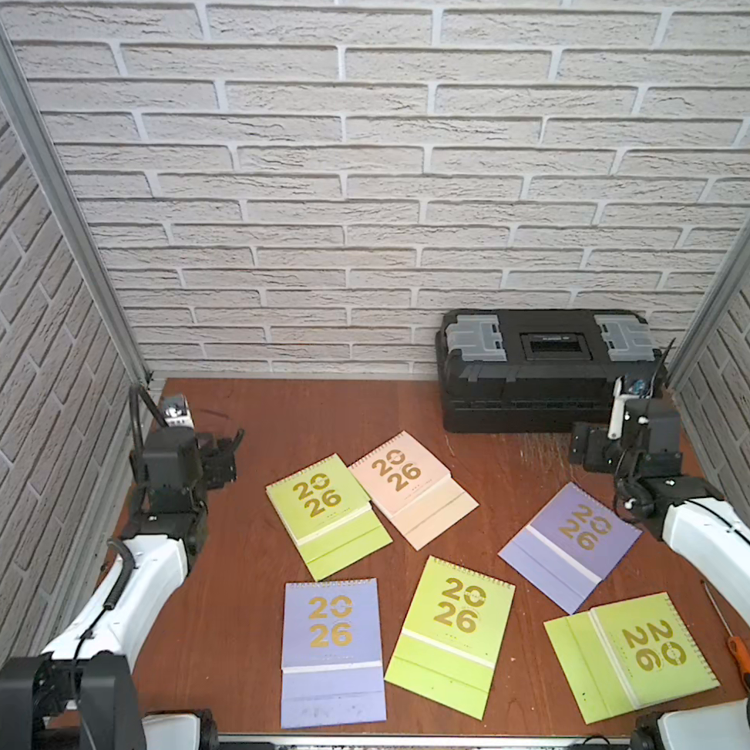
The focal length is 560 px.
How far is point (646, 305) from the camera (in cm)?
114.1
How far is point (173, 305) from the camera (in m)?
1.14
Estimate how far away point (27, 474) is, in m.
0.87
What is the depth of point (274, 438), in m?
1.14
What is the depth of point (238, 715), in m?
0.81
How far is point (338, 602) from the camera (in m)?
0.90
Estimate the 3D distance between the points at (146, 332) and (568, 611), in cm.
98.9
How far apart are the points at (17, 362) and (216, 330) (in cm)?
40.8
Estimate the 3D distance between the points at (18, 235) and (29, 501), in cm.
41.0
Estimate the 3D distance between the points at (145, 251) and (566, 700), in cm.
104.6
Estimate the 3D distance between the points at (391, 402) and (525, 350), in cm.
30.5
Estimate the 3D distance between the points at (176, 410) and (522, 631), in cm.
62.2
